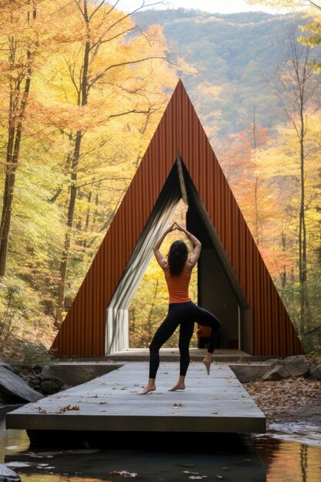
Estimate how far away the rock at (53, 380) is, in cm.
1139.8
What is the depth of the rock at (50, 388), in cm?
1116.4
